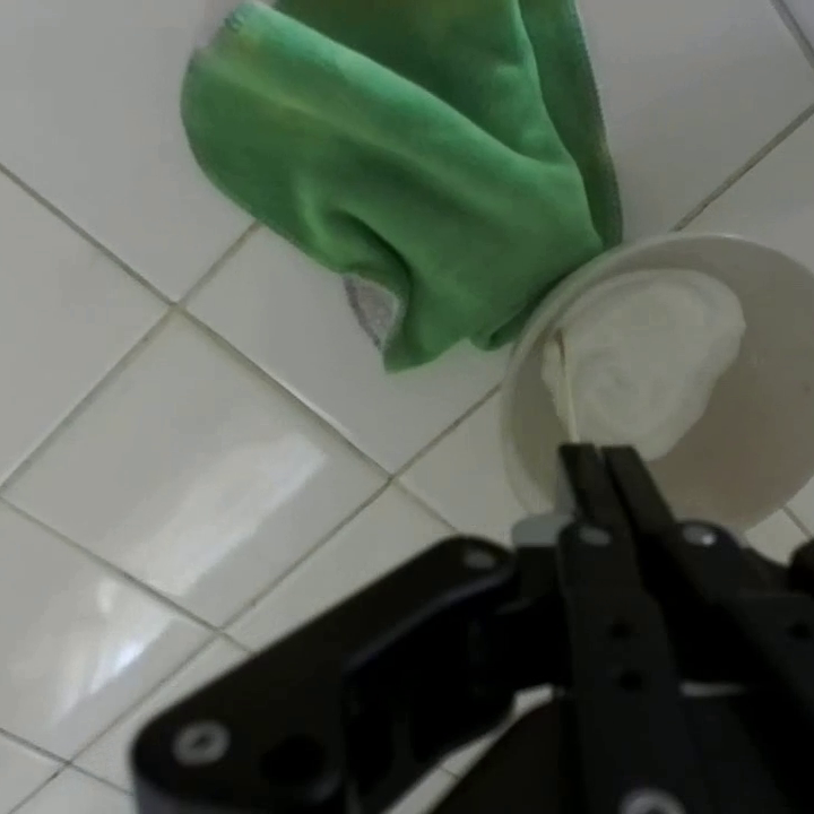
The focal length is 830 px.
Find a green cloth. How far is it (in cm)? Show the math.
Pixel: (416, 170)
Endpoints: (239, 204), (603, 126)
Size in the image = √((603 − 239)² + (204 − 126)²) = 372 px
Actual size ≈ 12.8 cm
Depth = focal length × actual size / size in the image = 830 × 12.8 / 372 = 28.6 cm
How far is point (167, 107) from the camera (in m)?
0.273
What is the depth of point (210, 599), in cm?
37.3
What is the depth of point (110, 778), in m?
0.079
